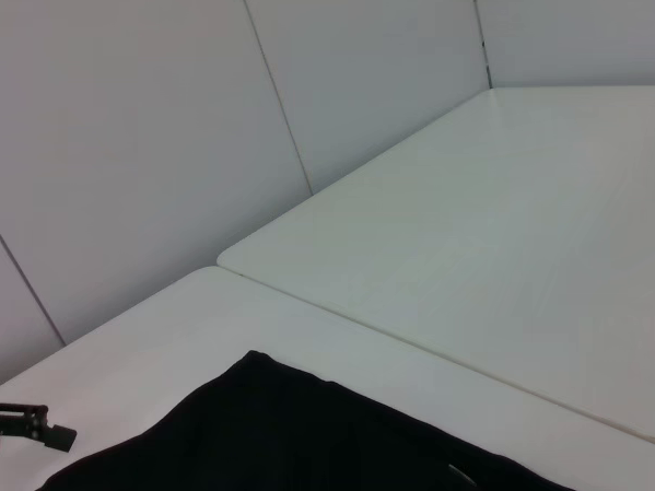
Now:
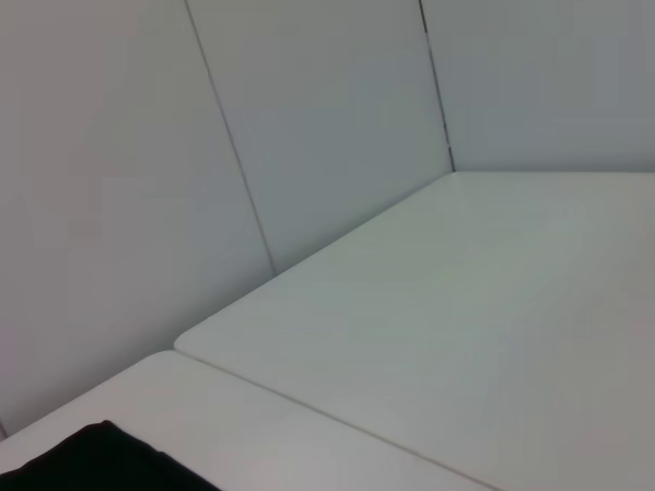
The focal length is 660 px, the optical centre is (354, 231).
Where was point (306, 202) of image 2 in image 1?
[341, 122]
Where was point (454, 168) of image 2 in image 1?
[491, 85]
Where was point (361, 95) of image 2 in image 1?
[396, 10]
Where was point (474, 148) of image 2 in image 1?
[512, 63]
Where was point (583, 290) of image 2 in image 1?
[618, 205]
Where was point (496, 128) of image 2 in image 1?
[537, 42]
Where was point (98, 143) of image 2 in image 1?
[136, 64]
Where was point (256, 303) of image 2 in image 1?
[293, 222]
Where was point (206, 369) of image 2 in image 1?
[247, 283]
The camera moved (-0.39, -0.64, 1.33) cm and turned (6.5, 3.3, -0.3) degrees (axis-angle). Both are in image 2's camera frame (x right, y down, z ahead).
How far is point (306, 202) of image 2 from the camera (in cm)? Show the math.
In image 1: (341, 122)
Lens distortion: small
Corrected for the turn = (341, 122) rotated by (-6.5, -3.3, 0.3) degrees = (304, 197)
Parallax in y = 197 − 202 = -5 px, too small to triangulate
Depth by eye ≈ 98.4 cm
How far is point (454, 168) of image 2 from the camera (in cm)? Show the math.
In image 1: (491, 85)
Lens distortion: small
Corrected for the turn = (491, 85) rotated by (-6.5, -3.3, 0.3) degrees = (450, 164)
Parallax in x = 450 − 454 = -4 px, too small to triangulate
Depth by eye ≈ 115.5 cm
